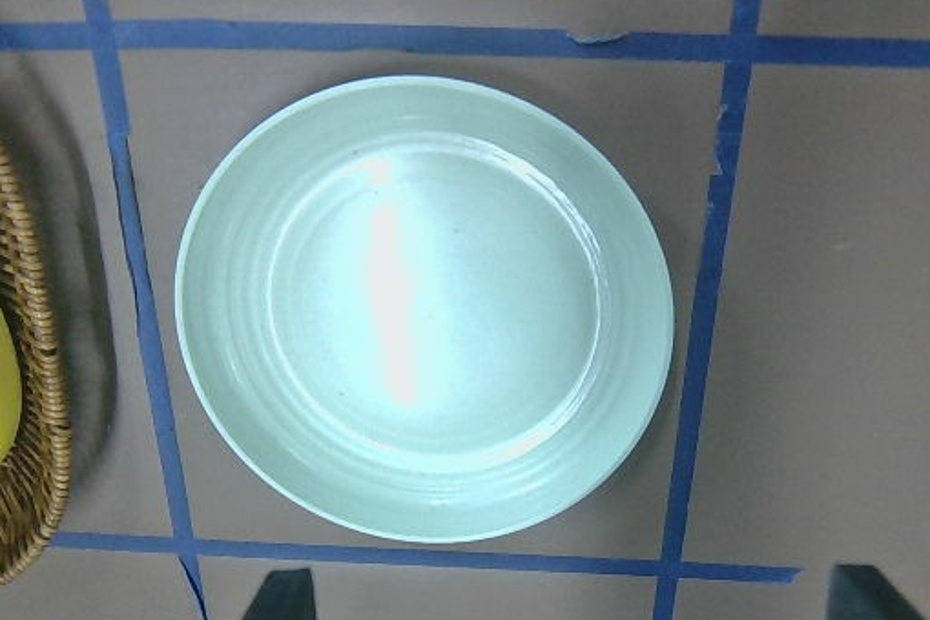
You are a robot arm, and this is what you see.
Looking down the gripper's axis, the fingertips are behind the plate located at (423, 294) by 20.2 cm.
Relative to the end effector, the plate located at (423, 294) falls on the left.
